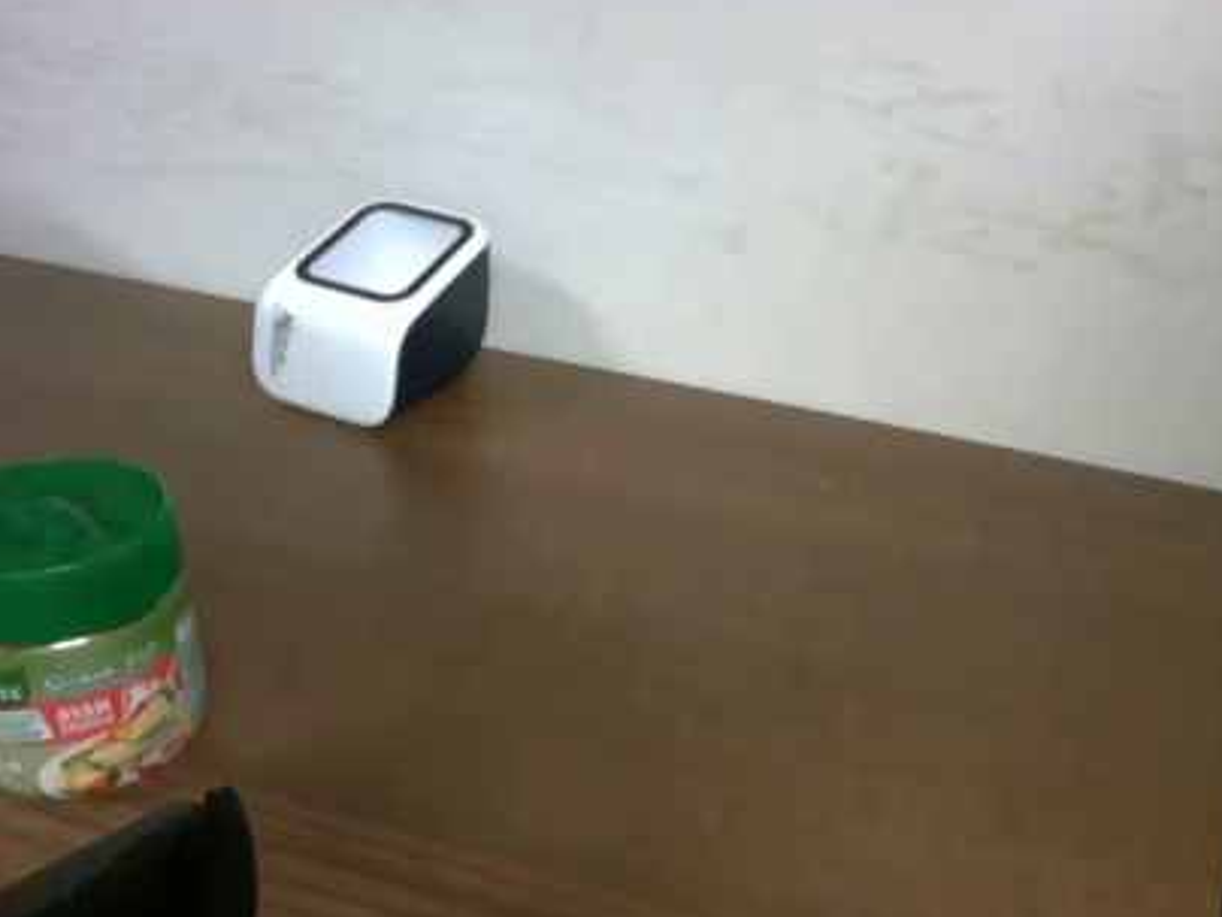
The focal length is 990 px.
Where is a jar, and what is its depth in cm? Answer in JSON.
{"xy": [40, 540], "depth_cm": 26.7}
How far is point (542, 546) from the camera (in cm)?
45.4
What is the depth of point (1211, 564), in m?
0.530
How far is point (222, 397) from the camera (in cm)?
53.5
